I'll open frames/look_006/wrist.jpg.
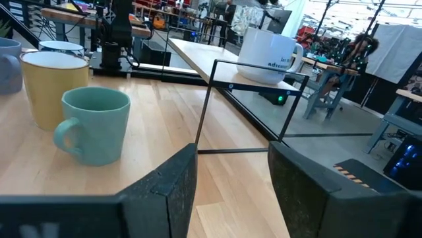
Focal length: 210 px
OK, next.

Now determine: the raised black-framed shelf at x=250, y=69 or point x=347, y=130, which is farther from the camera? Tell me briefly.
Farther: point x=347, y=130
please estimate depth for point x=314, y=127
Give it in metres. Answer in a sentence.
I'd estimate 3.26m.
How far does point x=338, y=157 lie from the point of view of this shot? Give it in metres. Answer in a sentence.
It's 2.59m away.
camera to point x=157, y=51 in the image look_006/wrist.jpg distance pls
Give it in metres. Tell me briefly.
2.34m from the camera.
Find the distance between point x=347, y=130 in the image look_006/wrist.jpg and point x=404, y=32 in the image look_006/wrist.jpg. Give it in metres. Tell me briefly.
Best guess: 2.04m.
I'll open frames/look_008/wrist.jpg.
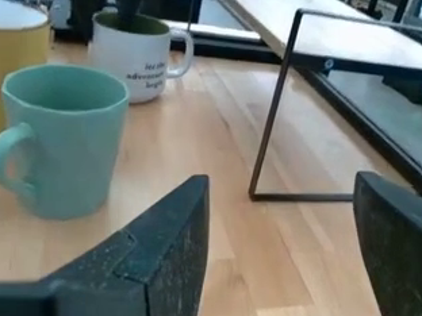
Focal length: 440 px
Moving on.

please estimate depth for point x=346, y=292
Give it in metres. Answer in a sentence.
I'd say 0.32m.
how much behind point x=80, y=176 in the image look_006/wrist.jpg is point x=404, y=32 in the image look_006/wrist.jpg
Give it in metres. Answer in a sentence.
Point x=404, y=32 in the image look_006/wrist.jpg is 3.41m farther back.
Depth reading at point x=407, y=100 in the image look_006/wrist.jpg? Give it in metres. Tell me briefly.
Roughly 2.50m from the viewpoint.
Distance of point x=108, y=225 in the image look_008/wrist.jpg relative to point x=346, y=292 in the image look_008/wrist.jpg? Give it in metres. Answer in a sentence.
I get 0.18m.
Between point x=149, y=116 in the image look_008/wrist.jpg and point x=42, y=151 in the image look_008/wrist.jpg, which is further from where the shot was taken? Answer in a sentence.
That's point x=149, y=116 in the image look_008/wrist.jpg.
